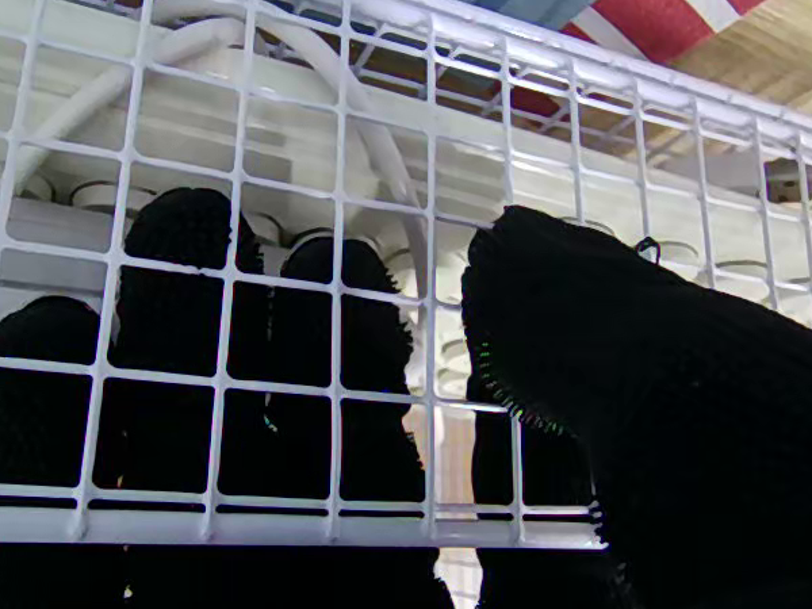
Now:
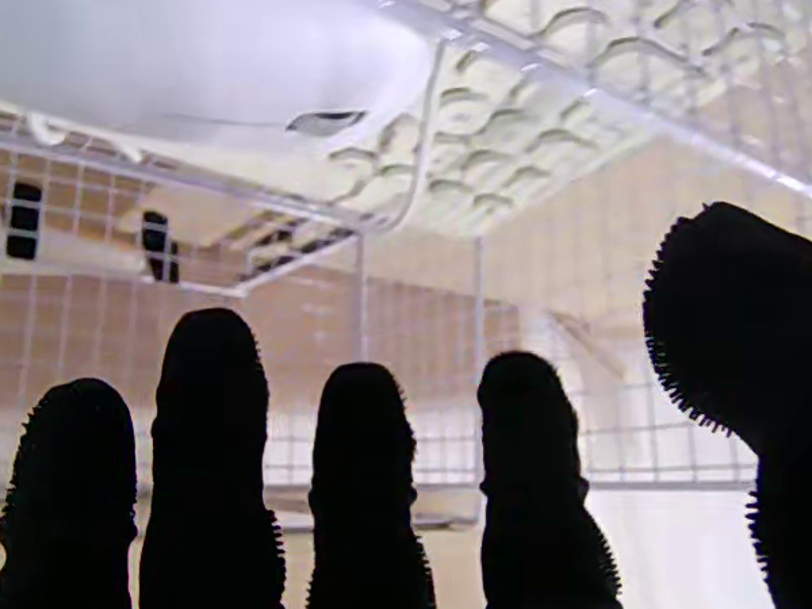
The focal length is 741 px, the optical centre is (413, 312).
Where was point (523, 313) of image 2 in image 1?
hidden
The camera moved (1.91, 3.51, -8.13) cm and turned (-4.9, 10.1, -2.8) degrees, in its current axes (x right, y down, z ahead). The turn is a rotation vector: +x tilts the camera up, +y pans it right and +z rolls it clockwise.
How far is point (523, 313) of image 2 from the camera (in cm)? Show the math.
Match in image 1: hidden, so can't triangulate
Depth by eye ≈ 72.7 cm
